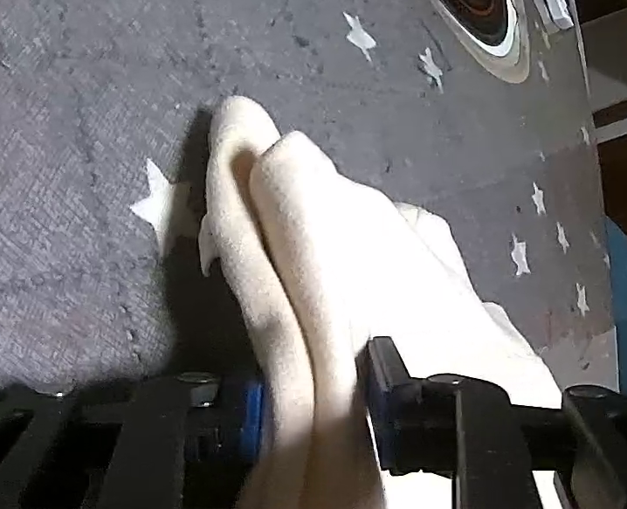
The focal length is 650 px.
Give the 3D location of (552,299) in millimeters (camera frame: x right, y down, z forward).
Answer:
(154, 31, 399)

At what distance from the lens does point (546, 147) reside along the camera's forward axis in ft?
1.569

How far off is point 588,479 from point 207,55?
161 mm

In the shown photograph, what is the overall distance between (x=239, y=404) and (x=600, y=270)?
49.1 cm

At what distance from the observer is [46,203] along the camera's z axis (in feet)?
0.448

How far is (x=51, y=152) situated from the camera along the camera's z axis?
140 millimetres

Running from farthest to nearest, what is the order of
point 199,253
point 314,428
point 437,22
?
1. point 437,22
2. point 199,253
3. point 314,428

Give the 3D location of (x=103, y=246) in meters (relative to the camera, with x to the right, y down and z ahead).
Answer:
(-0.049, -0.001, 0.147)

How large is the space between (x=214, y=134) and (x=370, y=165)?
9.7cm

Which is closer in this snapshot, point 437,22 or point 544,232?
point 437,22

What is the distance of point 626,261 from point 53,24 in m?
1.391

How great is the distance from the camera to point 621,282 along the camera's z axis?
1.274 meters

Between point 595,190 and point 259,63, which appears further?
point 595,190

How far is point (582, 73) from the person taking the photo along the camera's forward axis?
70.7 cm

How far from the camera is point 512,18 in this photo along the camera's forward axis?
519 mm

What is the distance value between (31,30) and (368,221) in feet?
0.330

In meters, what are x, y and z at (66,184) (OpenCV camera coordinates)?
(-0.057, -0.015, 0.142)

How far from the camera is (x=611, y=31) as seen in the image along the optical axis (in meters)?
2.757

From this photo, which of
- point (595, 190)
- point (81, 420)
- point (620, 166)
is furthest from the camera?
point (620, 166)

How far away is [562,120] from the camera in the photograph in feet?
1.804

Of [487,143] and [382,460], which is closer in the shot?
[382,460]

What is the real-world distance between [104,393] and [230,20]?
5.03 inches

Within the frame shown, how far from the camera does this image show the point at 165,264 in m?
0.161
